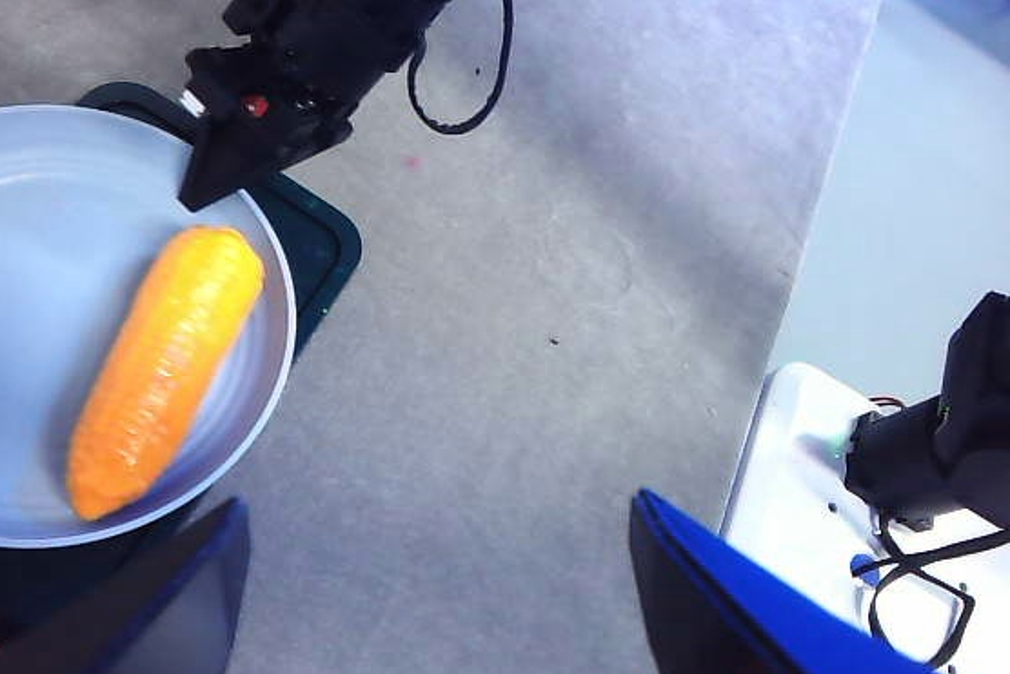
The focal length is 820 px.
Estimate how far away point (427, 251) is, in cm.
47.3
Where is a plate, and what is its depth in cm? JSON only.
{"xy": [6, 227], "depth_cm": 39.4}
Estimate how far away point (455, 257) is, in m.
0.477
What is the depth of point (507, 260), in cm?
48.8
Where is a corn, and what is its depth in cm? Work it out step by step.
Pixel: (197, 298)
Opposite edges: (85, 518), (230, 229)
Span in the image = sqrt((230 - 85)**2 + (518 - 229)**2) = 323 px
Real span ~ 14.0 cm
Depth = focal length * real span / span in the image = 820 * 14.0 / 323 = 35.5 cm
